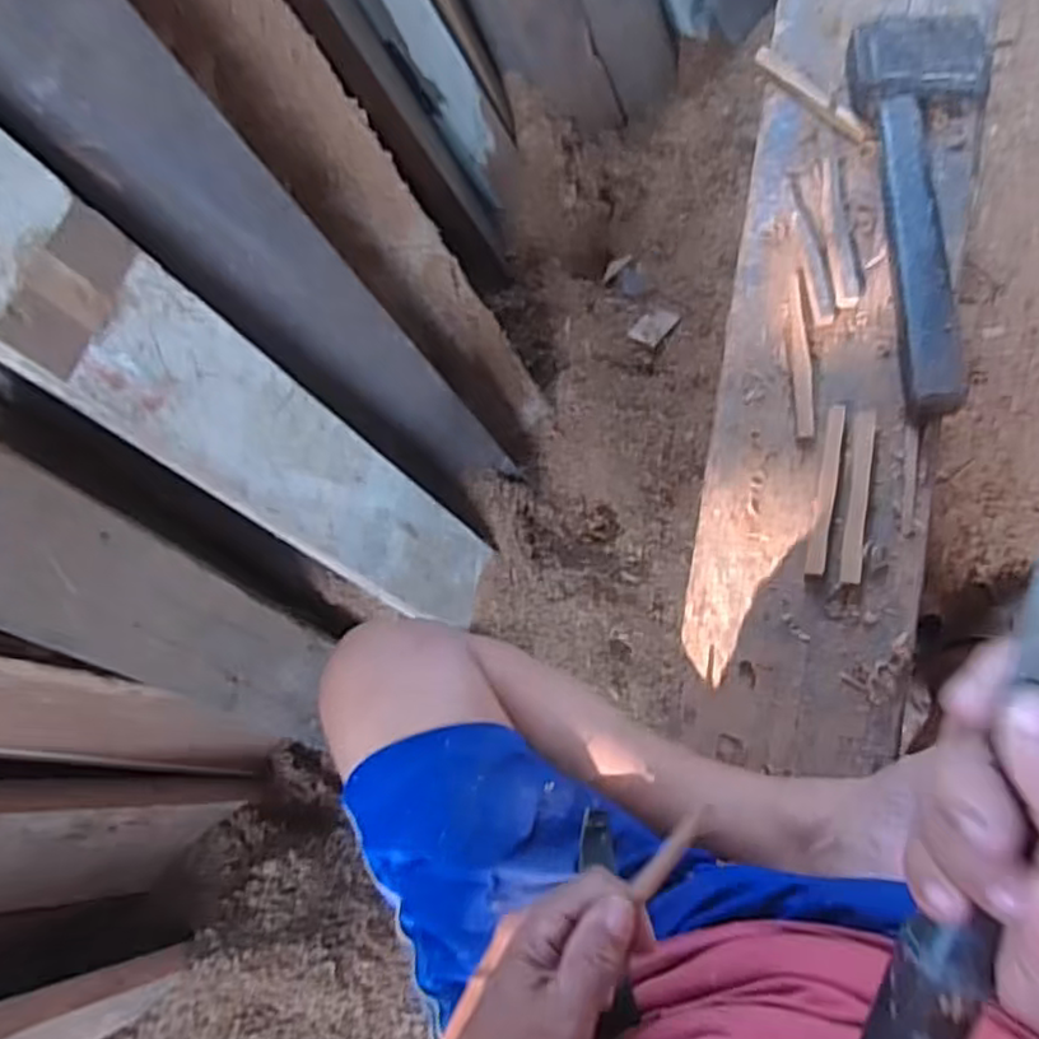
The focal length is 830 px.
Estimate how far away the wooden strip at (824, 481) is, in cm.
66.5
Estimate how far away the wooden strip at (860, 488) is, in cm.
65.7
